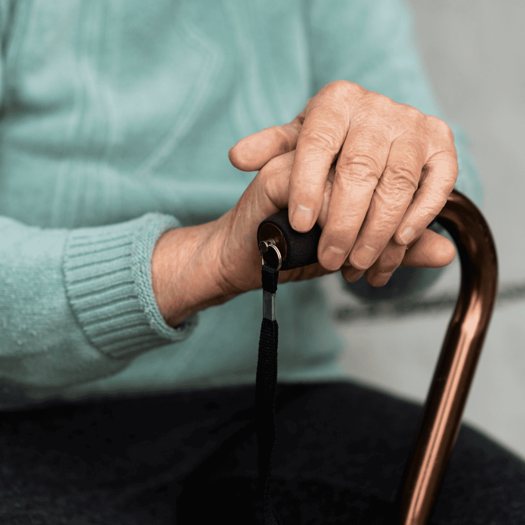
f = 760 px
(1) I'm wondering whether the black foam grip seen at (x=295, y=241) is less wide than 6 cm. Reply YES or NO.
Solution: YES.
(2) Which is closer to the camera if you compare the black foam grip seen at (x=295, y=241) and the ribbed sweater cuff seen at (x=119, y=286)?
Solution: The black foam grip.
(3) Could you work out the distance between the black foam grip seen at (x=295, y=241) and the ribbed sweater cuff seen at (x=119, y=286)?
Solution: 5.6 in.
